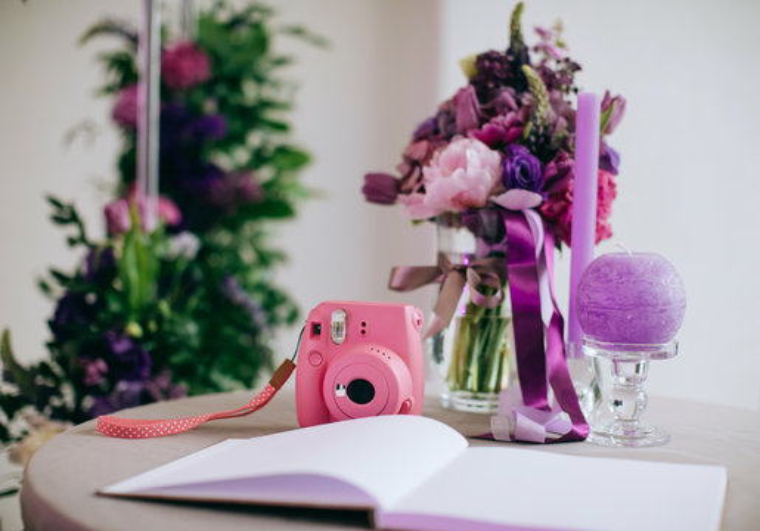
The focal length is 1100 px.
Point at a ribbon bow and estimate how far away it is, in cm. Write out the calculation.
Position in the image: (453, 285)
Opposite edges: (390, 288), (505, 280)
Apparent span = √((505 − 390)² + (288 − 280)²) = 115 px
Actual span ≈ 11.8 cm
Depth = focal length × actual span ÷ apparent span = 1100 × 11.8 ÷ 115 = 112.9 cm
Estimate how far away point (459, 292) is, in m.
1.122
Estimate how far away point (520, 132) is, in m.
1.120
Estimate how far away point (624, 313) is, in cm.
97.4
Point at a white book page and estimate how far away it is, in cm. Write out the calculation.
Position in the image: (315, 456)
Opposite edges: (102, 491), (465, 447)
Apparent span = √((465 − 102)² + (491 − 447)²) = 366 px
Actual span ≈ 28.2 cm
Depth = focal length × actual span ÷ apparent span = 1100 × 28.2 ÷ 366 = 84.8 cm
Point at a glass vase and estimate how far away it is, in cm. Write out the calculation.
Position in the image: (472, 323)
Opposite edges: (472, 214), (475, 410)
Apparent span = √((475 − 472)² + (410 − 214)²) = 196 px
Actual span ≈ 20.6 cm
Depth = focal length × actual span ÷ apparent span = 1100 × 20.6 ÷ 196 = 115.6 cm
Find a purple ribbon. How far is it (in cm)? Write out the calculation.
Position in the image: (524, 323)
Opposite edges: (501, 208), (562, 441)
Apparent span = √((562 − 501)² + (441 − 208)²) = 241 px
Actual span ≈ 23.6 cm
Depth = focal length × actual span ÷ apparent span = 1100 × 23.6 ÷ 241 = 107.7 cm
